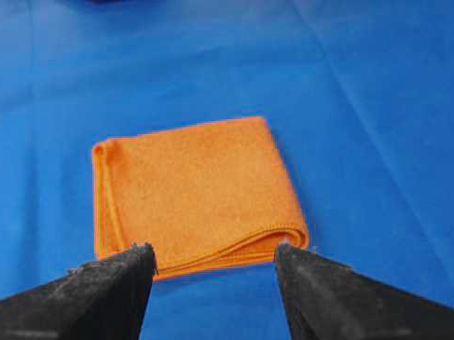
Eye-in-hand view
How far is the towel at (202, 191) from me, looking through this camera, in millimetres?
453

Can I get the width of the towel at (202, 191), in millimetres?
147

